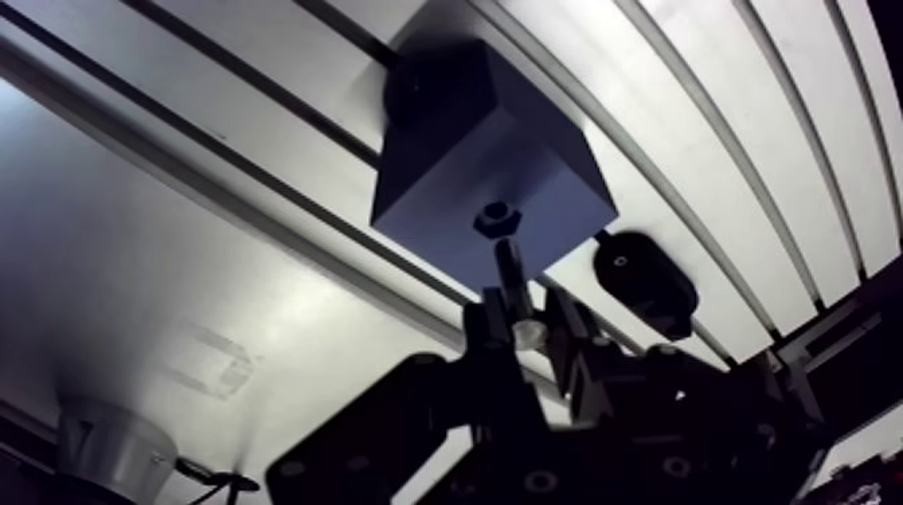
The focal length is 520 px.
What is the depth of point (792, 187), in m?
0.273
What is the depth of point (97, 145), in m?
0.242
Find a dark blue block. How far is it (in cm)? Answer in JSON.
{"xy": [484, 147], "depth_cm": 18.4}
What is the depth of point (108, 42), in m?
0.213
